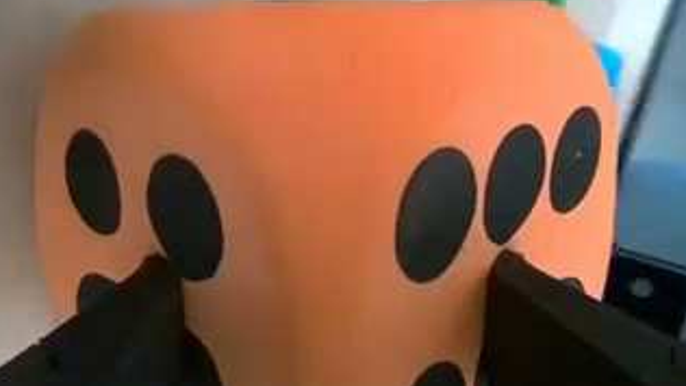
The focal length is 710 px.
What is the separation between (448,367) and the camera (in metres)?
0.101

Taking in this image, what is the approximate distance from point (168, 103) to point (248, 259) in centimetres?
2.4

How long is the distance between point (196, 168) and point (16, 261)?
0.075m

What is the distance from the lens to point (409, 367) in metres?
0.095

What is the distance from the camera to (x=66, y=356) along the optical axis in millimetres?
70

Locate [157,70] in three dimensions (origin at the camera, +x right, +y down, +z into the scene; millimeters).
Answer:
(-26, -17, 94)

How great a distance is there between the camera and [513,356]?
3.73 inches

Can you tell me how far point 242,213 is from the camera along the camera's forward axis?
87 millimetres

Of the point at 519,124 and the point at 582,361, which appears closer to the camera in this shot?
the point at 582,361

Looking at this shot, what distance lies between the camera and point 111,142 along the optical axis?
104 millimetres

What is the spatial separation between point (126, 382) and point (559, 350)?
0.157 feet

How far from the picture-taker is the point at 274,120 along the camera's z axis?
0.086 meters

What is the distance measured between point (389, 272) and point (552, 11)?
0.051 m

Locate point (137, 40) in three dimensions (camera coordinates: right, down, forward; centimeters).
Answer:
(-3.0, -2.2, 9.8)

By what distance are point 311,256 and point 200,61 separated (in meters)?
0.029

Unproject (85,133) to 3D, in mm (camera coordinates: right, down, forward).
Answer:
(-41, -10, 109)

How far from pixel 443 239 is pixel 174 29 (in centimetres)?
4.6

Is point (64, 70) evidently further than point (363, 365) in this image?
Yes

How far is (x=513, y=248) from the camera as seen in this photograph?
108 mm

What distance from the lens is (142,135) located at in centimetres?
9.8
